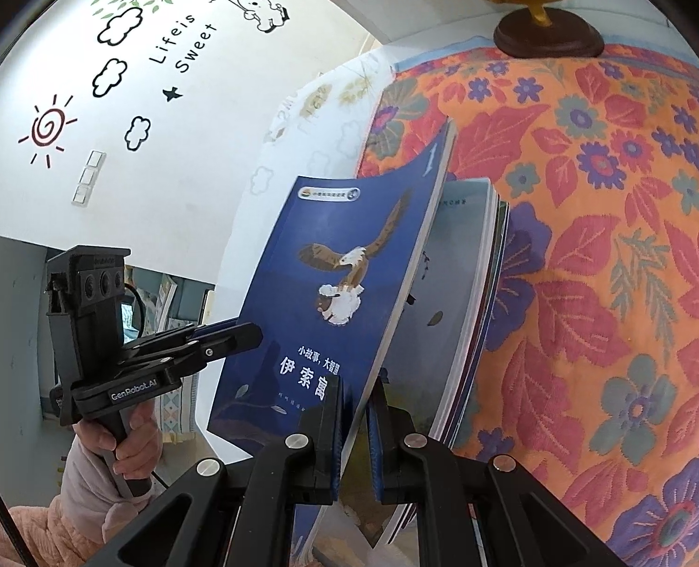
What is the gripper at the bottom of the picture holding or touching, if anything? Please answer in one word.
Book
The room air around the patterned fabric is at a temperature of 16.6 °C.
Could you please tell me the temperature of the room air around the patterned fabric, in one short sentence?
The room air is at 16.6 °C.
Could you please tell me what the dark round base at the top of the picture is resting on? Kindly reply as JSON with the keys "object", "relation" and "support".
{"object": "dark round base", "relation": "on", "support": "floral fabric"}
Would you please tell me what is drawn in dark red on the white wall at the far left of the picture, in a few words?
A sun with a spiral centre
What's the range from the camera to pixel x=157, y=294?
54.7 inches.
